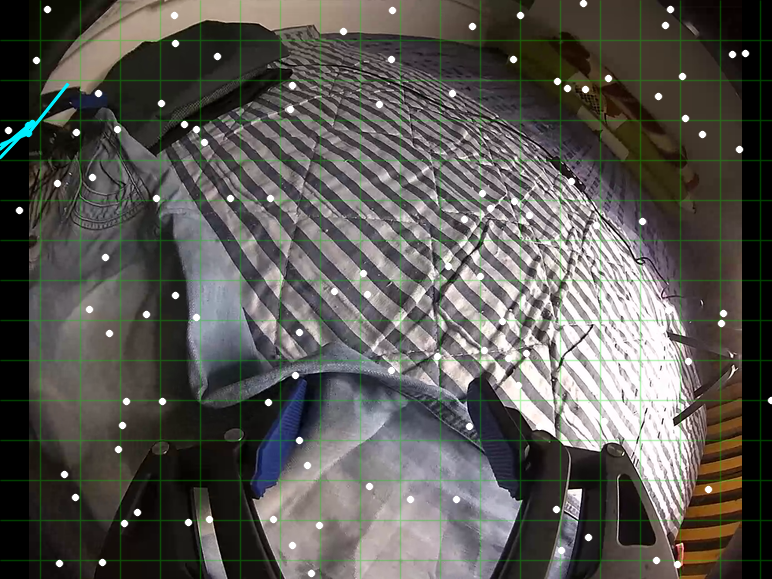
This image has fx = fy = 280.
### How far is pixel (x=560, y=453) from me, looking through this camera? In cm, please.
Roughly 6.0cm.

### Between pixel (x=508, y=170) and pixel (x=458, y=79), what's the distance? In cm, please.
Roughly 33.8cm.

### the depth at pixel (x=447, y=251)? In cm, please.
Roughly 20.4cm.

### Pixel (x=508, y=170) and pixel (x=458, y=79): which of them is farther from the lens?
Pixel (x=458, y=79).

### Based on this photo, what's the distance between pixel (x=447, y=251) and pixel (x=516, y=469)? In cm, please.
Roughly 16.7cm.

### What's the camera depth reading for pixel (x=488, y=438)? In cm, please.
Roughly 8.7cm.

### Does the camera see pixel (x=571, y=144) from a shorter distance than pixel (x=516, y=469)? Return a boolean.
False

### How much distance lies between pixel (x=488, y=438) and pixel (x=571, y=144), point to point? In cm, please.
Roughly 66.2cm.

